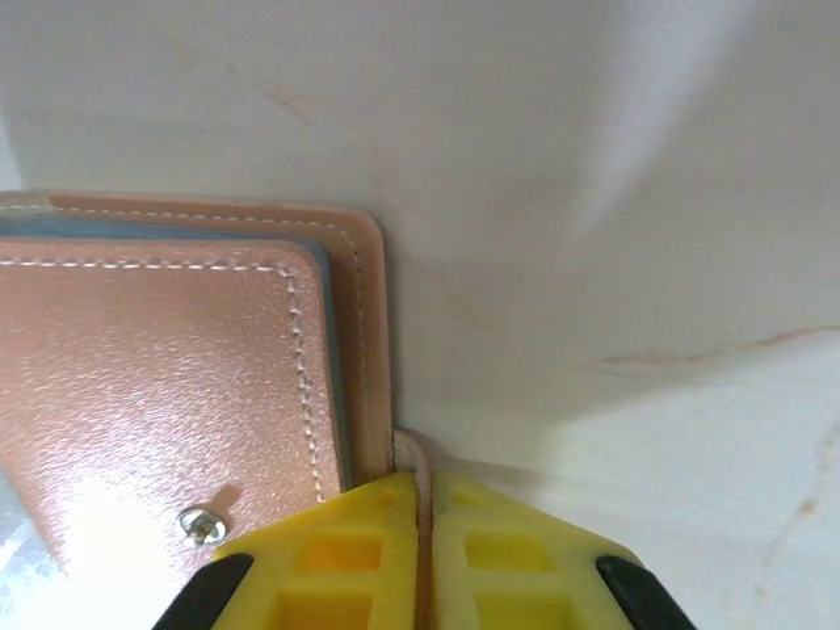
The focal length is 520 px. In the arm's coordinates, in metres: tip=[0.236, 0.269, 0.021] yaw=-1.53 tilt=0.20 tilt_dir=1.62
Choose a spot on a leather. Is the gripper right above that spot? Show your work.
Leather: pixel (164, 366)
Spot straight below the gripper: (431, 473)
Offset right in the picture ≈ -0.042 m
Offset up in the picture ≈ 0.027 m
Picture right, in the arm's axes = (cos(yaw), sin(yaw)) = (cos(-1.53), sin(-1.53)) = (0.041, -0.999)
Picture up, in the arm's axes = (-sin(yaw), cos(yaw)) = (0.999, 0.041)
Move = offset right * picture right + offset up * picture up = -0.042 * (0.041, -0.999) + 0.027 * (0.999, 0.041) = (0.025, 0.043) m
Goal = tip + move = (0.236, 0.269) + (0.025, 0.043) = (0.261, 0.312) m
Distance to move = sqrt(0.025^2 + 0.043^2) = 0.050 m
Lined up (within 0.02 m)? 0.050 >= 0.02, so no
